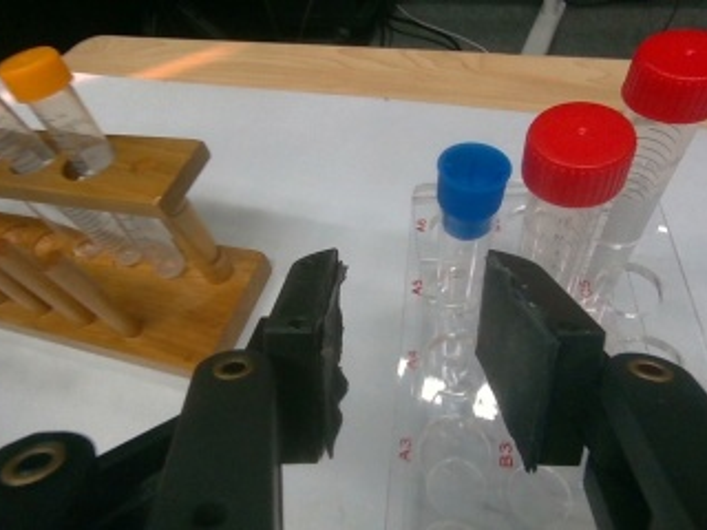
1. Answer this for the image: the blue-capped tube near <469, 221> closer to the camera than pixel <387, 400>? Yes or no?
Yes
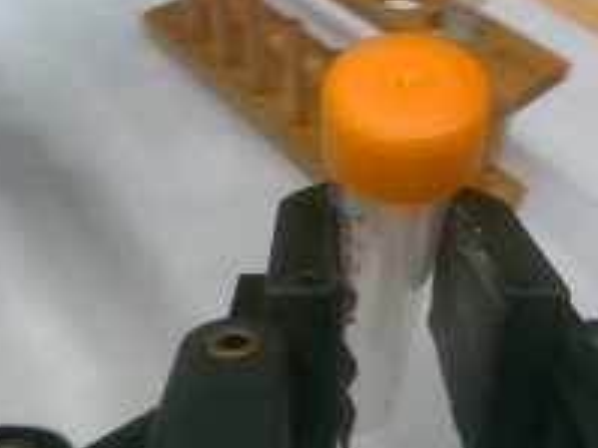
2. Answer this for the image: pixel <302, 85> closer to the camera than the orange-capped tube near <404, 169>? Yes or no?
No
